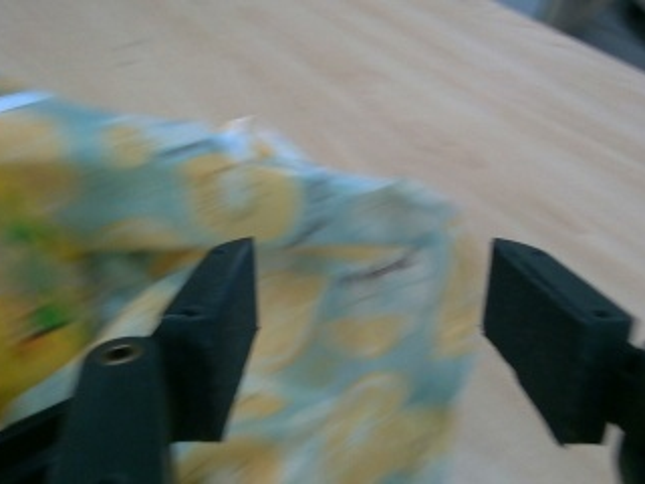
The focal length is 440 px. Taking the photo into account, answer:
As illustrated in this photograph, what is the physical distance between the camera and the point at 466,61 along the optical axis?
0.345 metres

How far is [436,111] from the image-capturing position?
31.0 cm

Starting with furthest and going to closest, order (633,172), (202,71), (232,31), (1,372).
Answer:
(232,31)
(202,71)
(633,172)
(1,372)

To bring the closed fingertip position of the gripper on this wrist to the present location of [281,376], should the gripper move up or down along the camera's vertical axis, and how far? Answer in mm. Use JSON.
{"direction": "down", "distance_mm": 49}

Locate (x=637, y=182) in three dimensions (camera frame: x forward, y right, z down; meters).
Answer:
(0.277, 0.205, -0.039)

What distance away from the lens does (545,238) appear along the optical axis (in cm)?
25.0

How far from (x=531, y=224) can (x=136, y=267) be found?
0.216 m

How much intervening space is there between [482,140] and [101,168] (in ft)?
0.775

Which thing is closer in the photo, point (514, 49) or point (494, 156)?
point (494, 156)

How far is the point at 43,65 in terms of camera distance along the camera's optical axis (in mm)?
328

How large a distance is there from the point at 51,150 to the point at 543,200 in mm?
257

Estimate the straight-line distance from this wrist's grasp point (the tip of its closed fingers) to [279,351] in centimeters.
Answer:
9.3

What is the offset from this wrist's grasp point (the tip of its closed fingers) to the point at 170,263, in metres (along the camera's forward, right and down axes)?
(0.085, -0.079, 0.001)

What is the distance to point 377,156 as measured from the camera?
0.931 feet

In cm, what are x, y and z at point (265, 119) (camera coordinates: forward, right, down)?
(30.1, -3.9, -8.3)

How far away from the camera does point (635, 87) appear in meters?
0.333

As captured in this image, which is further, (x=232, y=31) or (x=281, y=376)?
(x=232, y=31)

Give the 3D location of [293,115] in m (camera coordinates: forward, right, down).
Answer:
(0.303, -0.020, -0.087)

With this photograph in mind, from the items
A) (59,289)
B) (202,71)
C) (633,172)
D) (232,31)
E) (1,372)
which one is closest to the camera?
(1,372)

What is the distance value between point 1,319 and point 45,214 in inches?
1.57

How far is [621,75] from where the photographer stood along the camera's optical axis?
34.2 cm

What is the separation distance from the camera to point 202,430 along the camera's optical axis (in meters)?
0.074

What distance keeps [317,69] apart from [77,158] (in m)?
0.219

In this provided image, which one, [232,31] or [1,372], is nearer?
[1,372]

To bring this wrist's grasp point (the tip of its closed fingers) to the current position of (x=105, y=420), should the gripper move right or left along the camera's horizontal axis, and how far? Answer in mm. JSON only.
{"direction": "left", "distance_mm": 39}

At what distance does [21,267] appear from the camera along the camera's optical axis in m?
0.154

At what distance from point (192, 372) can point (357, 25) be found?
366 millimetres
